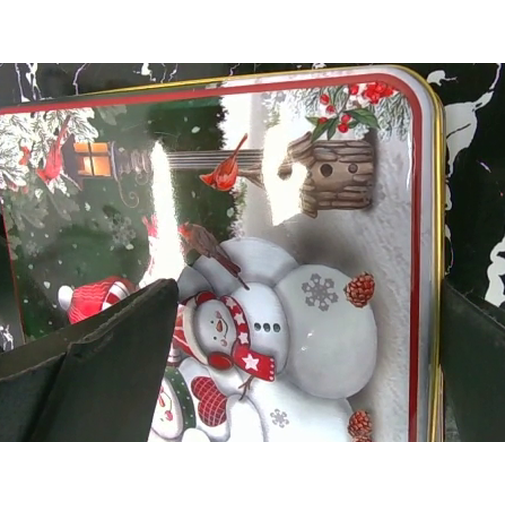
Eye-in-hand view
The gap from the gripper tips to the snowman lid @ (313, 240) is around three centimetres.
